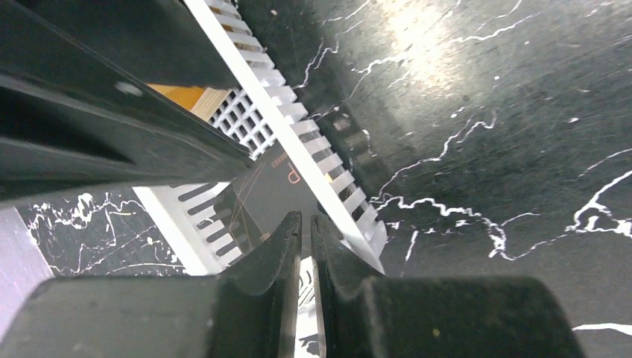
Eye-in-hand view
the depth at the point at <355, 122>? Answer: about 14.8 centimeters
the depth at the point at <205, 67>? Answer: about 14.3 centimeters
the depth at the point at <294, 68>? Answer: about 15.5 centimeters
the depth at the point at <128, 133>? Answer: about 8.7 centimeters
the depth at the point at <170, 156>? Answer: about 9.8 centimeters
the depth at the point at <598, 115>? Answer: about 10.5 centimeters
